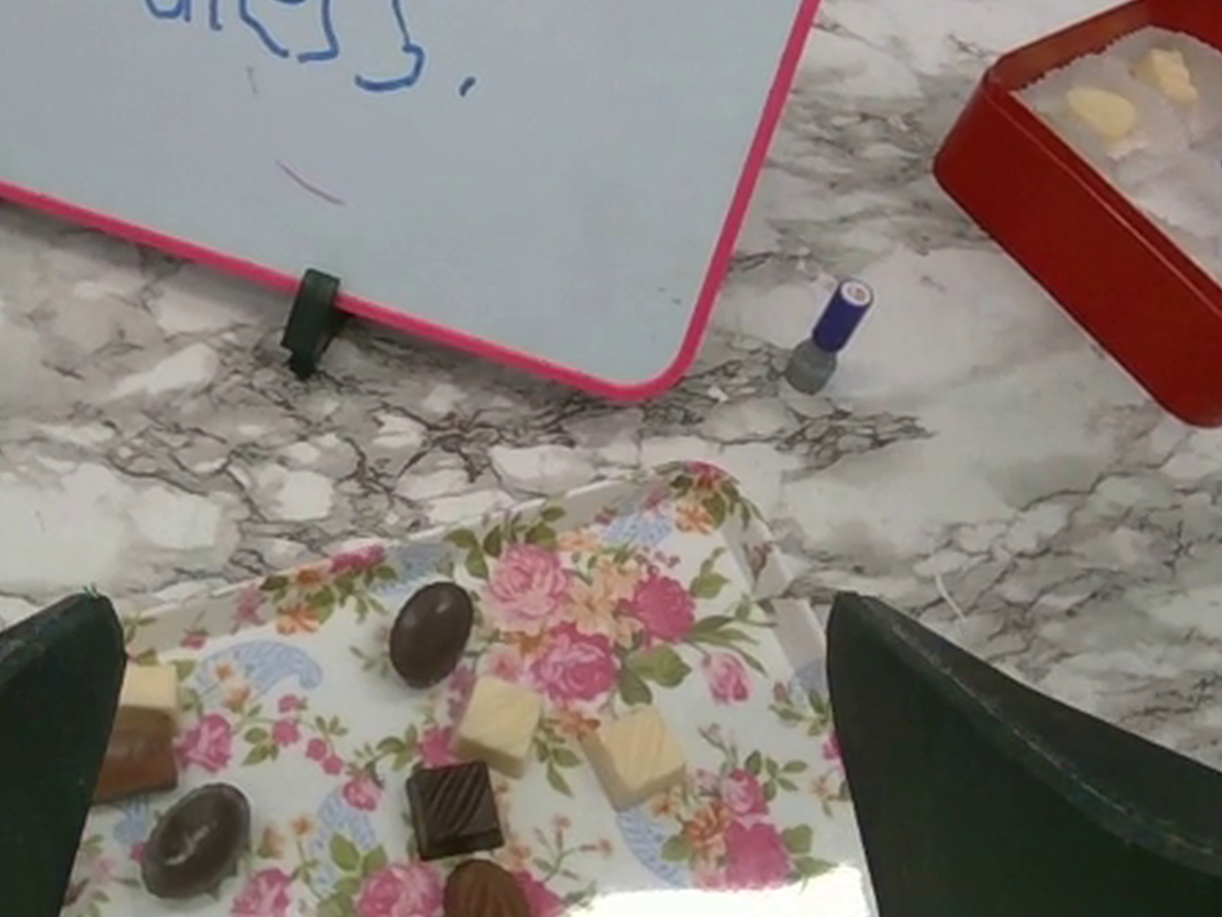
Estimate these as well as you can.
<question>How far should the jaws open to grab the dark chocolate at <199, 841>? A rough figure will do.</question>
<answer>About 4 cm.</answer>
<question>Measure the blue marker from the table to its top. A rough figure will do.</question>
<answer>About 5 cm.</answer>
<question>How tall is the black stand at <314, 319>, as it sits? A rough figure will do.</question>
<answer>About 4 cm.</answer>
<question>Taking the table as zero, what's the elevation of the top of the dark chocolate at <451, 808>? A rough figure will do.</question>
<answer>About 2 cm.</answer>
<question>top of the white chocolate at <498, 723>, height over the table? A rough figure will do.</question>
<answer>About 2 cm.</answer>
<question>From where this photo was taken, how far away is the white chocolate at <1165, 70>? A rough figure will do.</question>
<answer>About 60 cm.</answer>
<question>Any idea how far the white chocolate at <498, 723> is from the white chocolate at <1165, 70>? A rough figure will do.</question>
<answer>About 49 cm.</answer>
